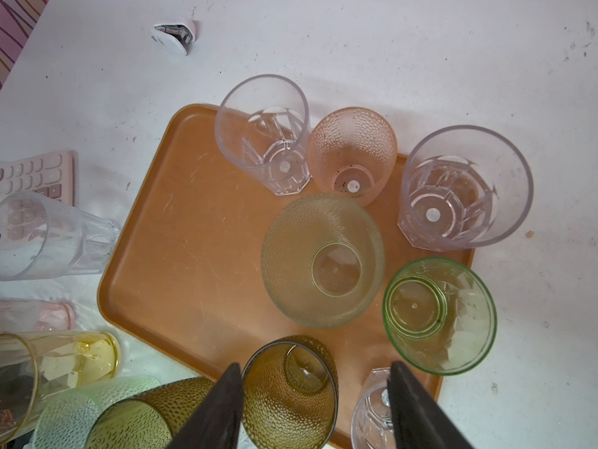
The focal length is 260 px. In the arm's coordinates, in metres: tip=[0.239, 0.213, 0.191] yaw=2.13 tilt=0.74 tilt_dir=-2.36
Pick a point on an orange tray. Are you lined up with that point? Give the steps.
Orange tray: pixel (182, 292)
Going straight down, the gripper lands at: (342, 325)
Gap right in the image ≈ -0.182 m
Gap up in the image ≈ 0.032 m
Image right, in the arm's axes = (cos(yaw), sin(yaw)) = (cos(2.13), sin(2.13)) = (-0.531, 0.848)
Image up, in the arm's axes = (-sin(yaw), cos(yaw)) = (-0.848, -0.531)
Move = gap right × image right + gap up × image up = -0.182 × (-0.531, 0.848) + 0.032 × (-0.848, -0.531) = (0.070, -0.171) m
Goal = tip + move = (0.239, 0.213) + (0.070, -0.171) = (0.309, 0.042) m
Length of the move = √(0.070² + (-0.171)²) = 0.185 m
Lined up (within 0.02 m)? 0.185 ≥ 0.02, so no
